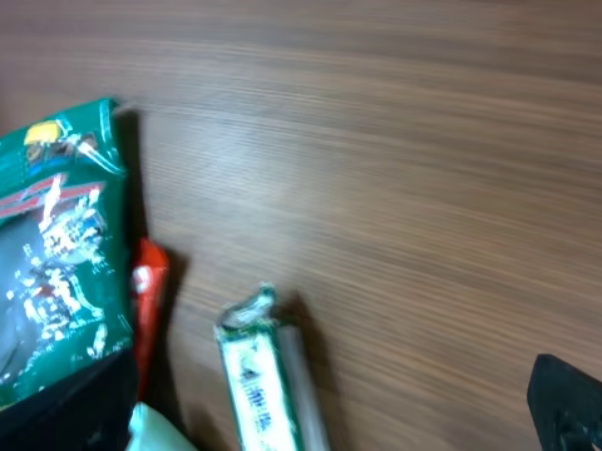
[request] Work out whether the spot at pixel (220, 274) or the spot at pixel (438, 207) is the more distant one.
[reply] the spot at pixel (220, 274)
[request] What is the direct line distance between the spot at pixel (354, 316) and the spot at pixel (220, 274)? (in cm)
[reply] approx. 7.9cm
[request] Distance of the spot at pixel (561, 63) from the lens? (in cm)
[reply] approx. 17.8cm
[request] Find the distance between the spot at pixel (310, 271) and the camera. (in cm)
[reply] approx. 21.0cm
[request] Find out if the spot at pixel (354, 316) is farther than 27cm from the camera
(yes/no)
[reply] no
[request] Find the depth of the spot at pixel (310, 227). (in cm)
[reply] approx. 21.3cm
